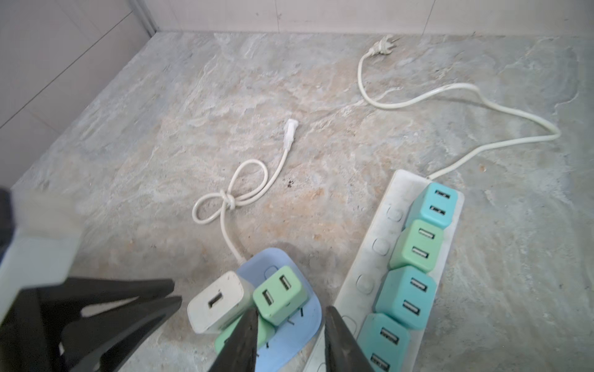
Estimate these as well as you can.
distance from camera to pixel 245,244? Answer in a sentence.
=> Pixel 245,244 appears at a camera distance of 0.281 meters.
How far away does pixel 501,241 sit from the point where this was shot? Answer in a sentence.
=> The range from the camera to pixel 501,241 is 0.239 meters.
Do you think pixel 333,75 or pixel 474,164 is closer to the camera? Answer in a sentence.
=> Of pixel 333,75 and pixel 474,164, nearest the camera position is pixel 474,164.
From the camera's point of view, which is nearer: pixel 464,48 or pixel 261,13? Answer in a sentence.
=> Comparing pixel 464,48 and pixel 261,13, the smaller distance from the camera belongs to pixel 464,48.
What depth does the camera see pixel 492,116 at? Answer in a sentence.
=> Along the camera's viewing axis, pixel 492,116 is 0.318 meters out.
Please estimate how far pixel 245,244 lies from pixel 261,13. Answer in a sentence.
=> In the real scene, pixel 245,244 and pixel 261,13 are separated by 0.532 meters, point to point.
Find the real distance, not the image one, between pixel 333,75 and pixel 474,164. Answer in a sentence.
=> The real-world distance between pixel 333,75 and pixel 474,164 is approximately 0.279 meters.
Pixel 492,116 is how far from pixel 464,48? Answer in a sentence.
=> The vector from pixel 464,48 to pixel 492,116 has a length of 0.167 meters.
